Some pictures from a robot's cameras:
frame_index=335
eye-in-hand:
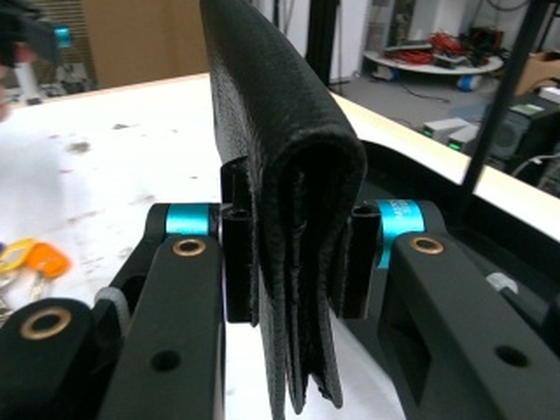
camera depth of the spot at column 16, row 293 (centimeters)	24.6
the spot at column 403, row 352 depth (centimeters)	7.7
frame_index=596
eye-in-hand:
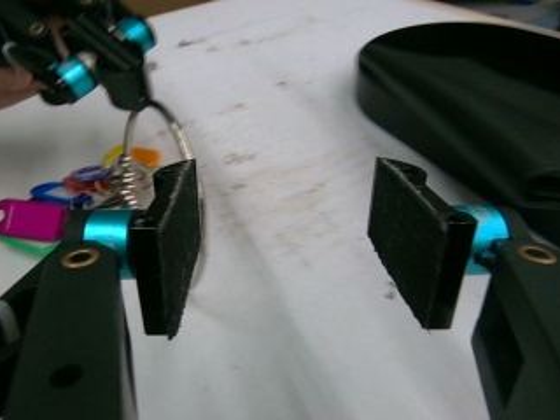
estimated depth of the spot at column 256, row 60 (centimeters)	38.8
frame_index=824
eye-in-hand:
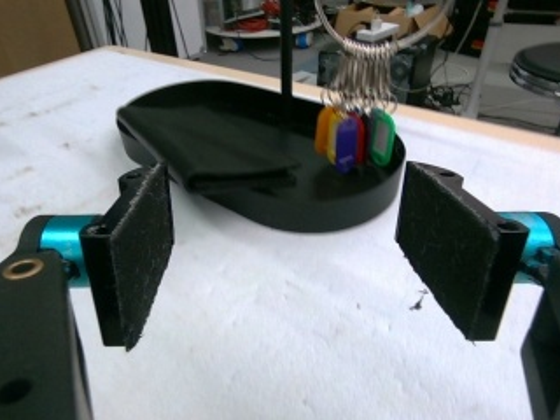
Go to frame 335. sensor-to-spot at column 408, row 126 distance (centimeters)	213.3
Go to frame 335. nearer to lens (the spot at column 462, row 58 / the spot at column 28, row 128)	spot at column 28, row 128
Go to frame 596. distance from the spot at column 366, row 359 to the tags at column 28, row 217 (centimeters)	19.5
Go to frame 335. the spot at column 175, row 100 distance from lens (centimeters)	55.2
